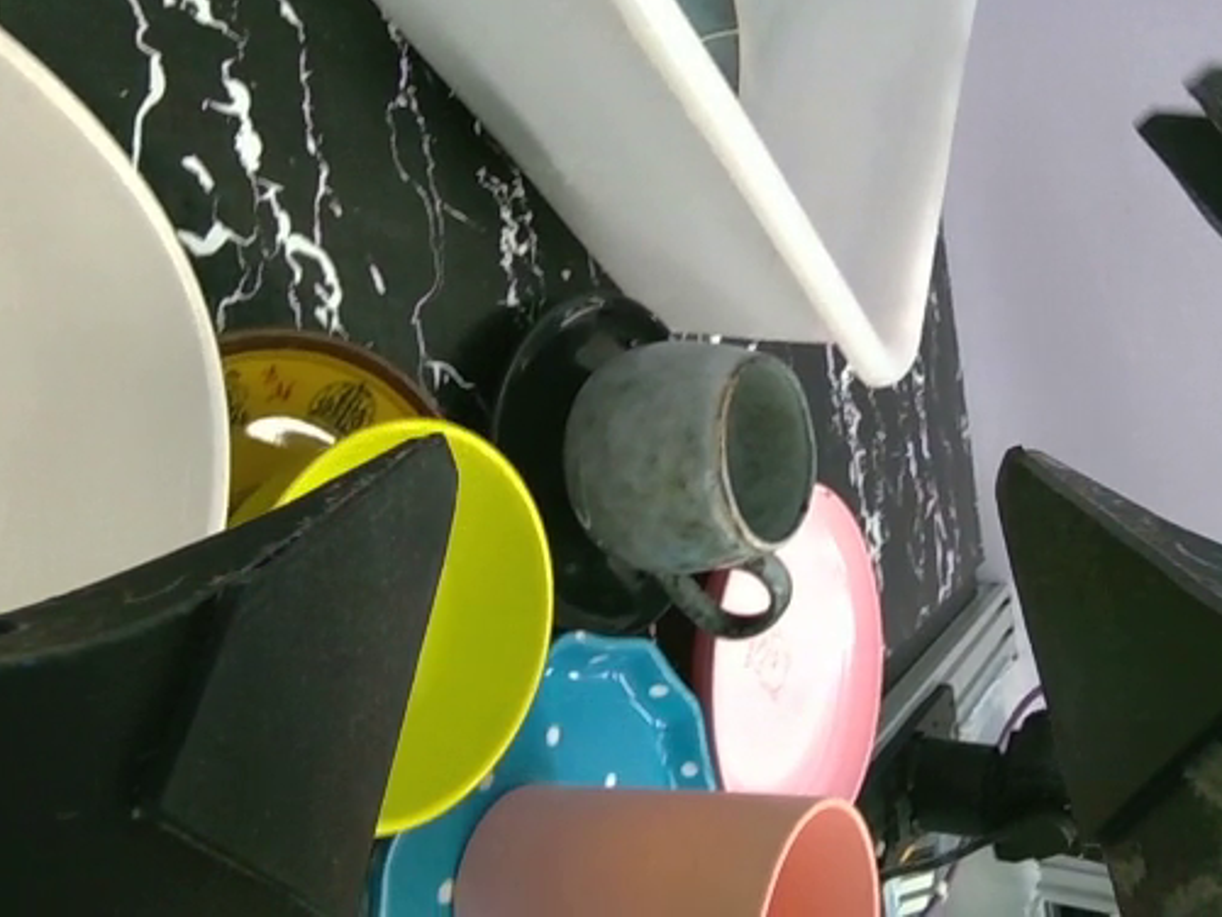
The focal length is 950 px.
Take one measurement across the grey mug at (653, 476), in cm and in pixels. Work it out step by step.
Physical span ~ 10.3 cm
Edges: (565, 458), (806, 508)
Span in pixels = sqrt((806 - 565)**2 + (508 - 458)**2) = 246 px
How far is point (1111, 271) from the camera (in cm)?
86.2
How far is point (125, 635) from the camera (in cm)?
7.0
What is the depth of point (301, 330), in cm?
28.9
